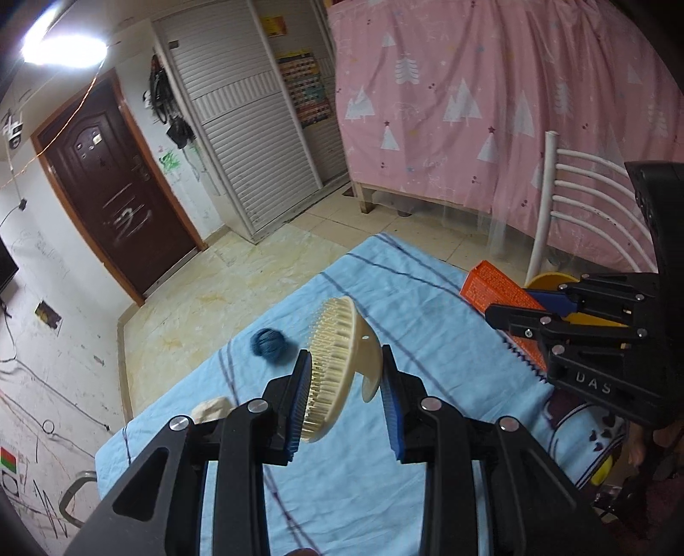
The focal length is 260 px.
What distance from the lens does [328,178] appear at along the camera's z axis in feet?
7.217

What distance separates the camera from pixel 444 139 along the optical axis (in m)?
1.063

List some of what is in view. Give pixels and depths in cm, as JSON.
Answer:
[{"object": "crumpled paper ball", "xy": [210, 408], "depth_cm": 20.2}]

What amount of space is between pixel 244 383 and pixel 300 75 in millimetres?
2247

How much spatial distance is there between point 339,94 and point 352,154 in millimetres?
411

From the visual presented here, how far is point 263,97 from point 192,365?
1.837 metres

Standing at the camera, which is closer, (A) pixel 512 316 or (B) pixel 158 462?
(B) pixel 158 462

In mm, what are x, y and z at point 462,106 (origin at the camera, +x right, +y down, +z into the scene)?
(550, -856, 900)

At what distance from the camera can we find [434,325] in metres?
0.243

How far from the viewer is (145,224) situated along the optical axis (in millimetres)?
1762

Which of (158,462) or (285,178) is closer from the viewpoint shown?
(158,462)

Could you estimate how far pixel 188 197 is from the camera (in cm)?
191.9

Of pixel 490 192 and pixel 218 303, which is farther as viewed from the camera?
pixel 218 303

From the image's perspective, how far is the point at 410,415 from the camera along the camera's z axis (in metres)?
0.076

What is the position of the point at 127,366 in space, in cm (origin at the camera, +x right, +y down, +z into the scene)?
(-163.4, 56.6, 142.1)

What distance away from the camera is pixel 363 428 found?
0.636 ft

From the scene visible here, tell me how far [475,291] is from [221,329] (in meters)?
1.501

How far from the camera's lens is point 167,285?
6.544 feet
